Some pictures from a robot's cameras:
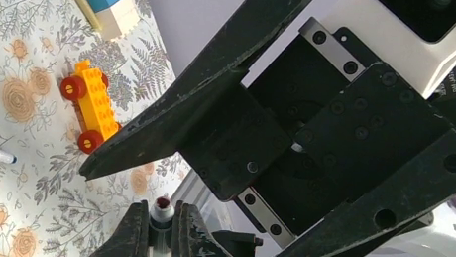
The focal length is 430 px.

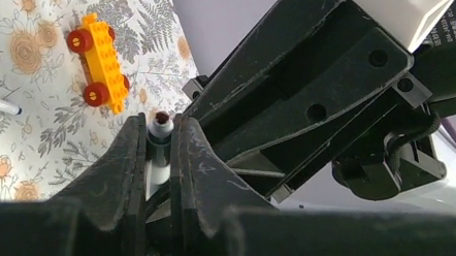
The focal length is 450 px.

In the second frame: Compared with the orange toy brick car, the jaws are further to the right in the image.
